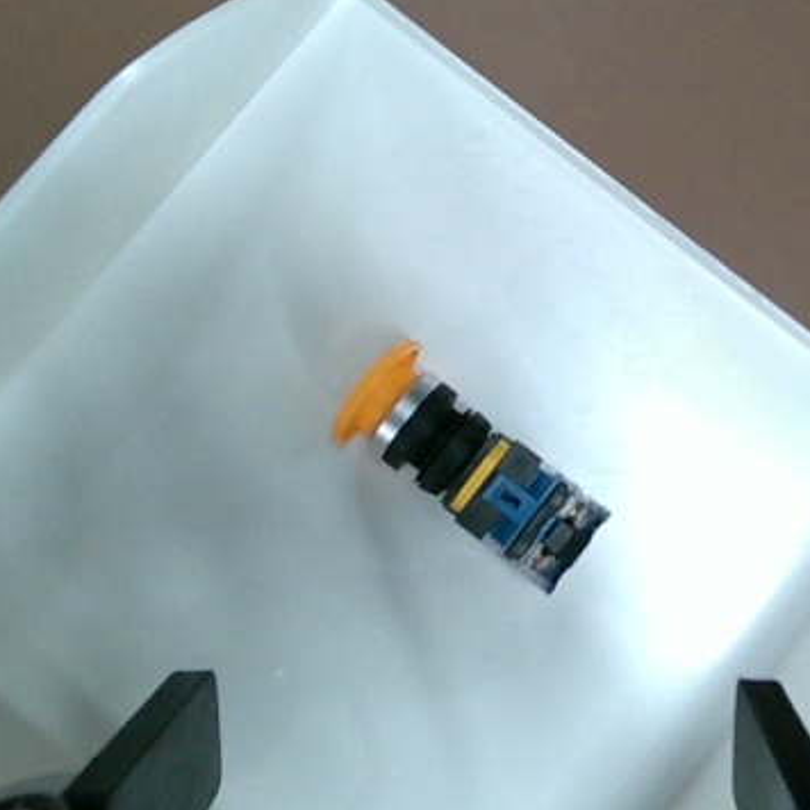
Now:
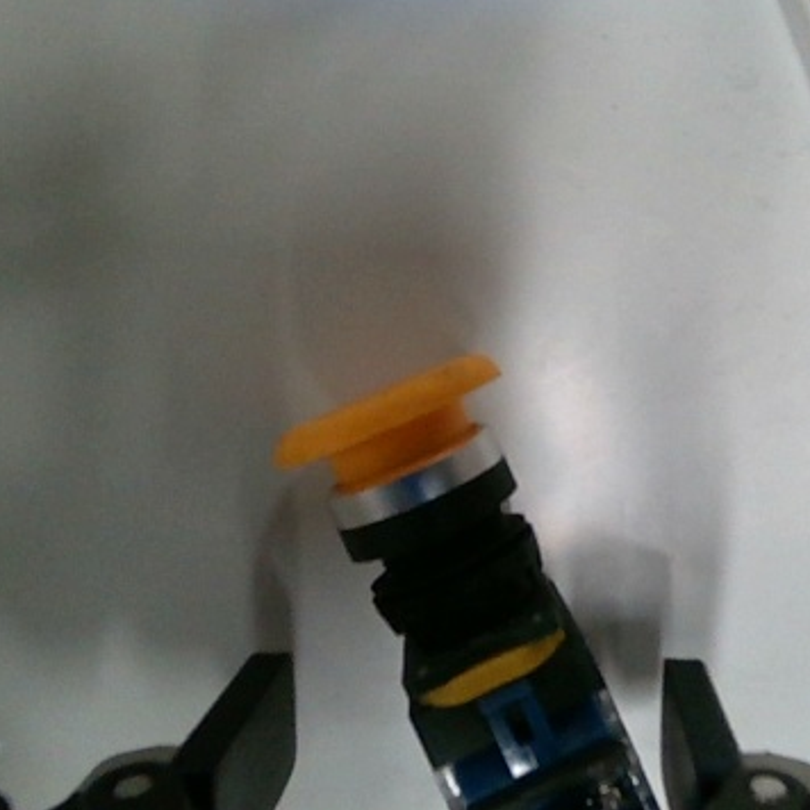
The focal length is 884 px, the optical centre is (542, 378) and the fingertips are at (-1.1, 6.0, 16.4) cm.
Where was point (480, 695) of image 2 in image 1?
[478, 490]
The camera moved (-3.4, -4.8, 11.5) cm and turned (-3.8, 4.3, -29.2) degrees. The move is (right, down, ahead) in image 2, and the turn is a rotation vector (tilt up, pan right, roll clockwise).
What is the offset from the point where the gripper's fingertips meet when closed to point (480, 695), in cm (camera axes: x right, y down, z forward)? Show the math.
In image 1: (478, 490)
Lens distortion: small
Corrected for the turn = (478, 490) rotated by (3.8, -4.3, 29.2) degrees = (382, 372)
Shift in y = 372 - 695 = -323 px
Pixels from centre = 372 - 378 = -6 px
Depth = (focal length × move down - pixels from centre × move ahead) / shift = (884 × (-4.8) - (-6) × 11.5) / (-323) = (-4243.2 - (-69)) / (-323) = -4174.2 / (-323) = 12.9 cm
Right of the camera = (x - centre x) × depth / focal length = (480 - 542) × 12.9 / 884 = -0.9 cm
Down from the camera = (y - centre y) × depth / focal length = (695 - 378) × 12.9 / 884 = 4.6 cm
From the fingertips = (right, down, depth) - fingertips = (-0.9, 4.6, 12.9) - (-1.1, 6.0, 16.4) = (0.2, -1.4, -3.5) cm
If I closed now, would that point be between the fingertips? maybe
